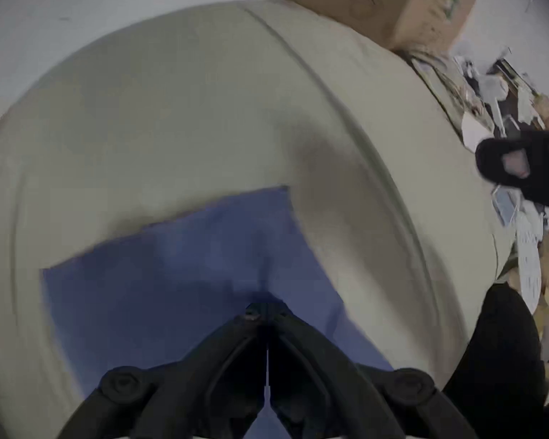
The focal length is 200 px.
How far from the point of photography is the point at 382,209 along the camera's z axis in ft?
0.63

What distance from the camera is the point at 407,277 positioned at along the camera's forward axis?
172mm

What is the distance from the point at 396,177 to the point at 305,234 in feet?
0.46

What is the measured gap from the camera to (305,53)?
298 mm

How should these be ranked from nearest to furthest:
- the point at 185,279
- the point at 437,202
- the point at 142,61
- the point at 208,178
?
the point at 185,279, the point at 208,178, the point at 437,202, the point at 142,61

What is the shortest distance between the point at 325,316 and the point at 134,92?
0.37 metres

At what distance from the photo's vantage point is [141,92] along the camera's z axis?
21.6 cm

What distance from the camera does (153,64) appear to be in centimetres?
24.8

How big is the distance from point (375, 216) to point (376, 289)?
7.1 cm

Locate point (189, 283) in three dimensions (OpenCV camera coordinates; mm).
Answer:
(-67, 51, 148)

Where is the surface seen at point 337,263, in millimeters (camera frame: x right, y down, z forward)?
(54, 38, 168)

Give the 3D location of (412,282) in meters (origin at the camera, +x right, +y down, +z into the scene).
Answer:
(0.140, 0.065, 0.171)

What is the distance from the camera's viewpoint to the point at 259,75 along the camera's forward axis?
249 mm

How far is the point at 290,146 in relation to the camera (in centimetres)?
20.3

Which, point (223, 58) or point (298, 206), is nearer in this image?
point (298, 206)

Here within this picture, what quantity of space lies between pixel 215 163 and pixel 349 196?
134 mm

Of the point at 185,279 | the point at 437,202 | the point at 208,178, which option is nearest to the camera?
the point at 185,279

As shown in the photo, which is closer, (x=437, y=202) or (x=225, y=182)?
(x=225, y=182)

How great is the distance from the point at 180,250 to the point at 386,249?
0.19 metres

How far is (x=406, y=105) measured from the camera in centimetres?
28.1

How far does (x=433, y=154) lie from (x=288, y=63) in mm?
276

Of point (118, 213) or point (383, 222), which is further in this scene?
point (383, 222)

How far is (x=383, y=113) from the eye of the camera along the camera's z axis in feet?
0.84
